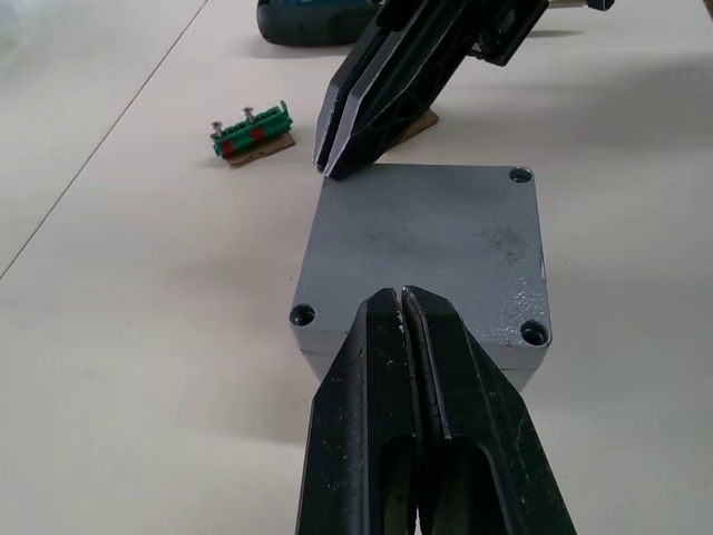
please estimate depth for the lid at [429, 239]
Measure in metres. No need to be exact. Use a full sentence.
The estimated depth of the lid at [429, 239] from the camera is 0.13 metres.
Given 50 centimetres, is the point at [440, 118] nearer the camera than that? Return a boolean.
true
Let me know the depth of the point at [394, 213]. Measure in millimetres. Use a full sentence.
In this image, the depth of the point at [394, 213] is roughly 146 millimetres.
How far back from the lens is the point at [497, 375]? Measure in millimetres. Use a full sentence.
The z-distance from the camera to the point at [497, 375] is 68 millimetres.
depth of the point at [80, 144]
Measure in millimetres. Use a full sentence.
From the viewpoint of this photo, the point at [80, 144] is 285 millimetres away.
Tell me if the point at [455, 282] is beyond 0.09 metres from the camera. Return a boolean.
true
